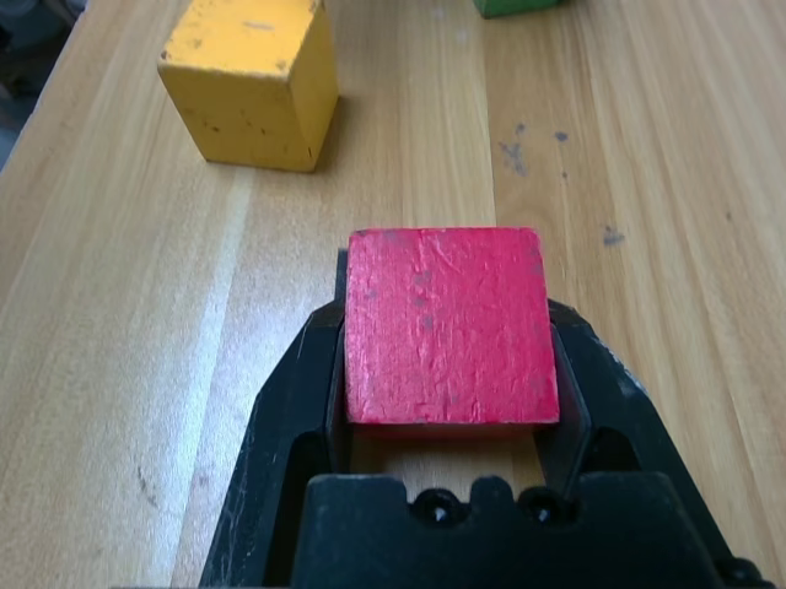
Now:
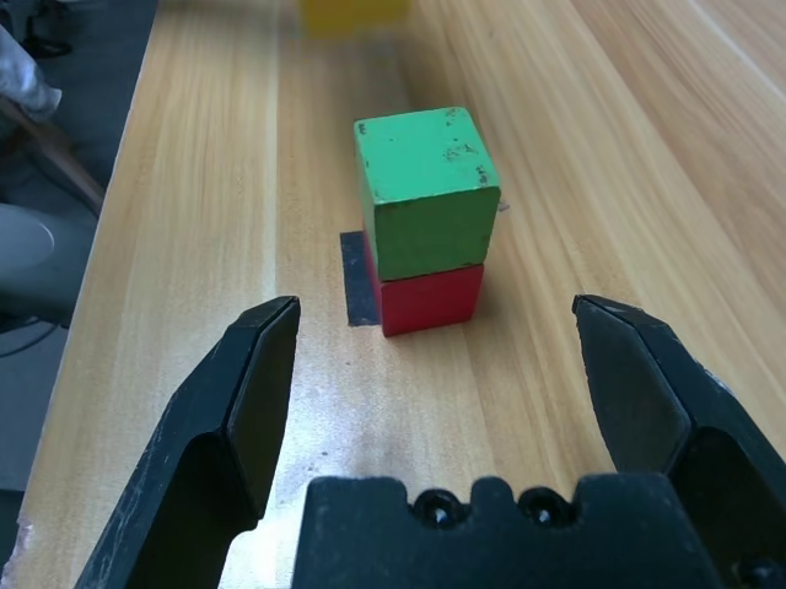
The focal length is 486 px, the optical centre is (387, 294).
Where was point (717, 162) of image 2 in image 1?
out of view
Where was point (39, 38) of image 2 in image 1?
out of view
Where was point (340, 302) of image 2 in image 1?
hidden
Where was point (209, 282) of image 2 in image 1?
[125, 305]
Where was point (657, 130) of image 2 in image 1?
out of view
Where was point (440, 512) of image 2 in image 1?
on the gripper
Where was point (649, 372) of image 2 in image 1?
on the gripper
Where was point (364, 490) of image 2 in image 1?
on the gripper
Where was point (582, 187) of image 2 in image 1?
[752, 216]
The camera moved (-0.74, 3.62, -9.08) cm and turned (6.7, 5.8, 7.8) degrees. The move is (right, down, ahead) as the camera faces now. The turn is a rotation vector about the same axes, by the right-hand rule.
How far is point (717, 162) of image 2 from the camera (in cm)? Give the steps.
In image 1: out of view, so can't triangulate
Depth by eye ≈ 26.3 cm
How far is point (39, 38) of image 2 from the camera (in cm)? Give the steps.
In image 1: out of view, so can't triangulate
Depth by eye ≈ 153.4 cm
